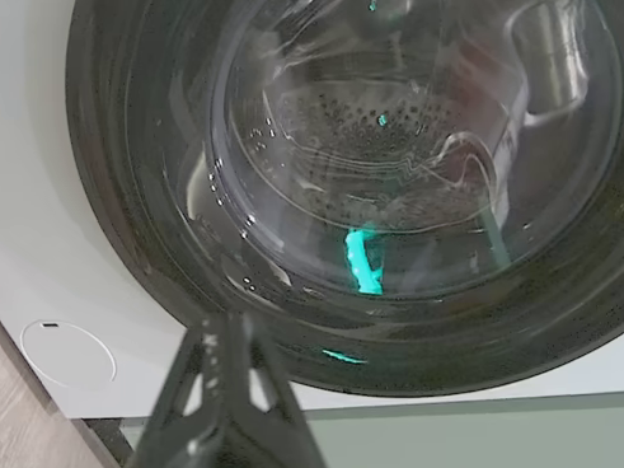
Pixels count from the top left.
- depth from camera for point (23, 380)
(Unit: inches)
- Depth: 27.8 in.
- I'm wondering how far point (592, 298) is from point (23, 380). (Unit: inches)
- They're about 23.9 in apart.
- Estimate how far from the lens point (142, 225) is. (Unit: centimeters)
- 50.3 cm, roughly.
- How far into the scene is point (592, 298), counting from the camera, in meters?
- Its depth is about 0.507 m.
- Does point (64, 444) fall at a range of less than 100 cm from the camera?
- yes
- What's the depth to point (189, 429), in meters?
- Around 0.083 m.
